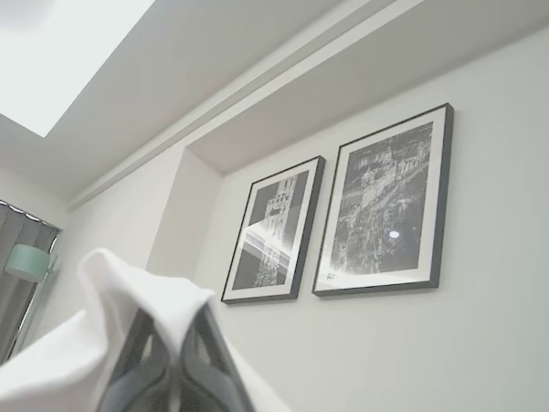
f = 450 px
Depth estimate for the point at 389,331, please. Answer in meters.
About 1.35 m.
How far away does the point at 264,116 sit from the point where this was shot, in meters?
About 2.12 m.
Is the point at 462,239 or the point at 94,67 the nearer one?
The point at 462,239.
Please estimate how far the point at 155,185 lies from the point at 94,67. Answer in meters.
About 0.72 m.
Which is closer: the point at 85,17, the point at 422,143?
The point at 422,143.
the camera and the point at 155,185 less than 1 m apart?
No.
